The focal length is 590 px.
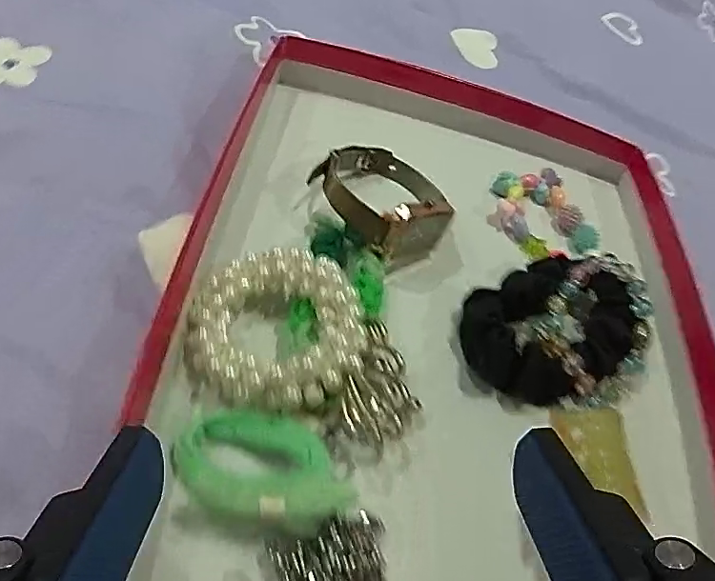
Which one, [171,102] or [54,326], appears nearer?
[54,326]

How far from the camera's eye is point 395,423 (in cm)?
18.5

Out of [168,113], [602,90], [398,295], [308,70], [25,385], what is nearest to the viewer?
[25,385]

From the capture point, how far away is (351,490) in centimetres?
15.7

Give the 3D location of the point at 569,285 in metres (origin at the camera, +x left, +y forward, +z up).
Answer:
(-0.085, 0.227, 0.002)

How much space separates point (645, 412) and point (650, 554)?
0.167m

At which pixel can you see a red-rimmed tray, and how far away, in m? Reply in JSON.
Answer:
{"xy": [669, 249], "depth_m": 0.262}

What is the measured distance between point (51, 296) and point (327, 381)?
100mm

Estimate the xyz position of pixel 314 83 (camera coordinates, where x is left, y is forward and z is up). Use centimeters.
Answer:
(2.2, 29.2, 10.7)

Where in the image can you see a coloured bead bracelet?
[542, 215]

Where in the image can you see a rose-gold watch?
(393, 210)

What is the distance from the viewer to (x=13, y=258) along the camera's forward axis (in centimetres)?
18.6

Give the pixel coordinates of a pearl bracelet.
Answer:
(261, 339)

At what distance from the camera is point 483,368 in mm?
207

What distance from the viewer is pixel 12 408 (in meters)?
0.155

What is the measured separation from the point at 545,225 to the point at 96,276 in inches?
8.05

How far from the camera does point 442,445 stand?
192 millimetres

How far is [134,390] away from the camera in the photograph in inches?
5.83

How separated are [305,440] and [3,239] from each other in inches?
5.25

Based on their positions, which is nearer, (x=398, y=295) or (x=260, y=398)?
(x=260, y=398)

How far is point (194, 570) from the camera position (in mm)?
146

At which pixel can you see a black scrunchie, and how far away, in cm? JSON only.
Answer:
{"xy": [514, 355], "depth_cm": 20.3}

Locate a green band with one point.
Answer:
(251, 475)
